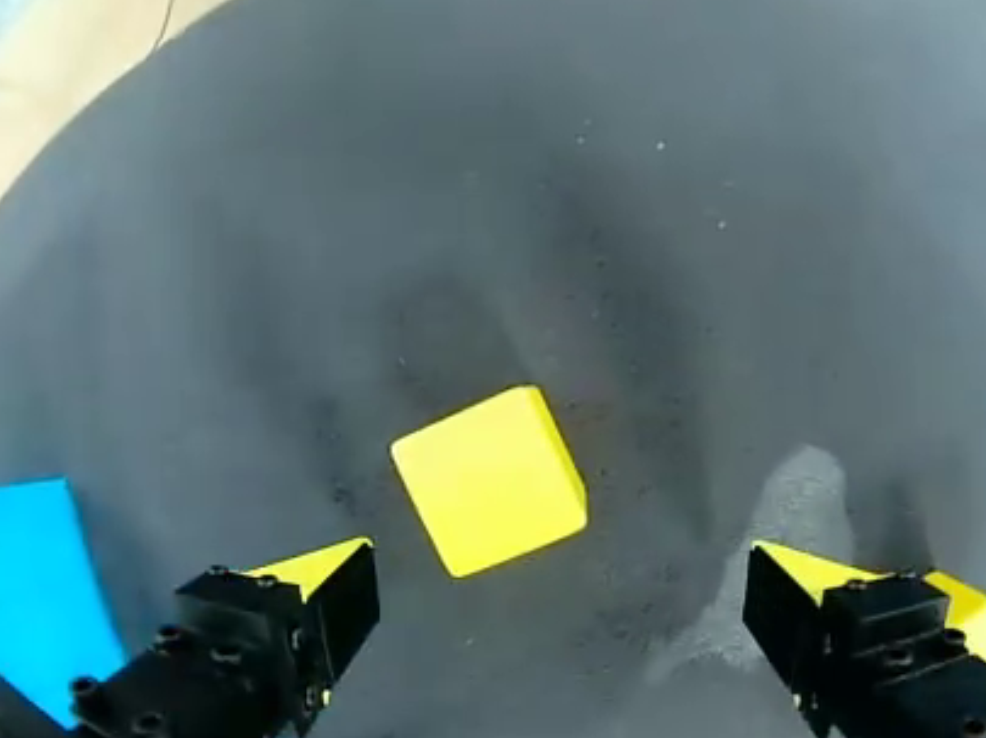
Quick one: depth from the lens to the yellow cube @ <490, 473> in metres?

0.10m

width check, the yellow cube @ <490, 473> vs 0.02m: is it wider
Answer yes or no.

yes

